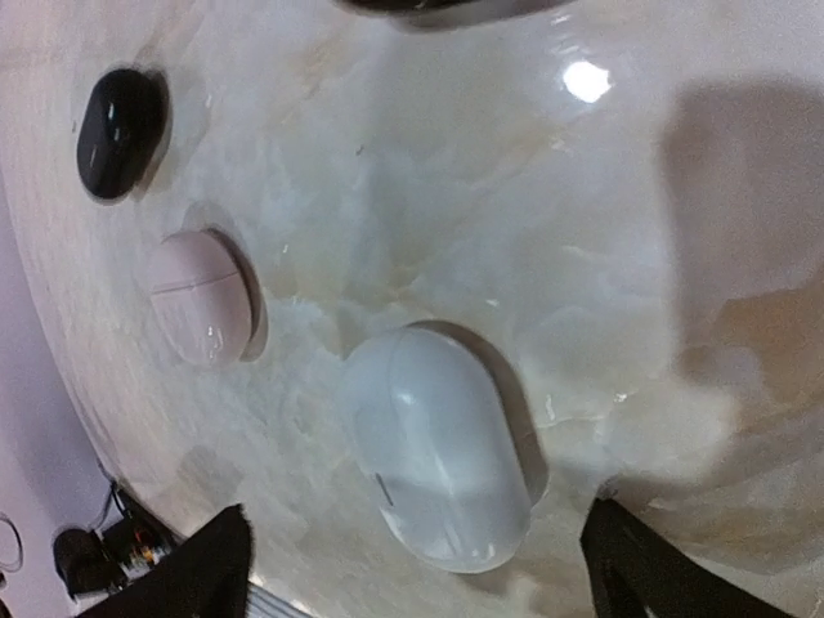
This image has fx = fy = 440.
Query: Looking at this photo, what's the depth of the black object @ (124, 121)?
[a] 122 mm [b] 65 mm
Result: a
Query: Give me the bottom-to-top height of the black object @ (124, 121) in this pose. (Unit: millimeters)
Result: 24 mm
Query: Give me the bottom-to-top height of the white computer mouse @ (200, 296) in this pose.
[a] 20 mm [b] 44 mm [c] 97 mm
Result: a
